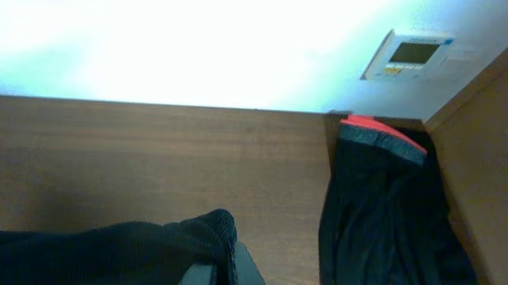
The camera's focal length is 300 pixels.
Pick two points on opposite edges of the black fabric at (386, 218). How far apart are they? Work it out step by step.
Physical size ≈ 27.0 cm
Edge pixels: (320, 219), (446, 218)
Apparent size = √((446 − 320)² + (219 − 218)²) = 126 px
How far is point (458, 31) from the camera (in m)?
0.58
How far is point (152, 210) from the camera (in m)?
0.62
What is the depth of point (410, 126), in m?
0.80
